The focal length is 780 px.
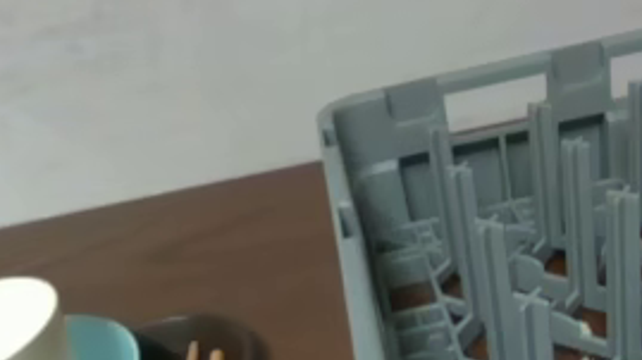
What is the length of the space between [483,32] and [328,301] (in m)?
0.263

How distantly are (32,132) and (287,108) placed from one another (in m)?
0.200

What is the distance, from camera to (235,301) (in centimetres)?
46.4

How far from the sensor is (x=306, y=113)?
2.020 feet

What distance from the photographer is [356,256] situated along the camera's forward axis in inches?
11.14

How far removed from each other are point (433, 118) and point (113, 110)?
27.8 centimetres

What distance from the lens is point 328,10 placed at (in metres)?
0.585

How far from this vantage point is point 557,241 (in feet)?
1.400

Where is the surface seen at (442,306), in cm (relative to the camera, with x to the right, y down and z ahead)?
(6.2, 6.4, 38.6)

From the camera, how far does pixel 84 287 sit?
52.3cm

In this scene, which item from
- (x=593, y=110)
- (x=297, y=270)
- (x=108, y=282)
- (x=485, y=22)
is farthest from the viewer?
(x=485, y=22)

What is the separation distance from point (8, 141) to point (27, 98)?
4.0 cm

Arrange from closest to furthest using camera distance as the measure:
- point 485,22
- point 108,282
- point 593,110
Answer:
1. point 593,110
2. point 108,282
3. point 485,22

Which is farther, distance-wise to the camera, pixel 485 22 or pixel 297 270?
pixel 485 22

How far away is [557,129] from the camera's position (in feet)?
1.484

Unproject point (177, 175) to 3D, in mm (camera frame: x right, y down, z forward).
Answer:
(-115, -3, 636)

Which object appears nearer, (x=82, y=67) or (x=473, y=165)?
(x=473, y=165)

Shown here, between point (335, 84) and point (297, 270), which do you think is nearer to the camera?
point (297, 270)

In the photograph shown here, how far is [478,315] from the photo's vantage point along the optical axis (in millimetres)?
376

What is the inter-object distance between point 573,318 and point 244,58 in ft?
1.075

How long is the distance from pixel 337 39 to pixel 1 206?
30.7 centimetres

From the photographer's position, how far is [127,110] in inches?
24.11

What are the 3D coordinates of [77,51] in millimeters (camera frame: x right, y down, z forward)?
(-180, -94, 593)
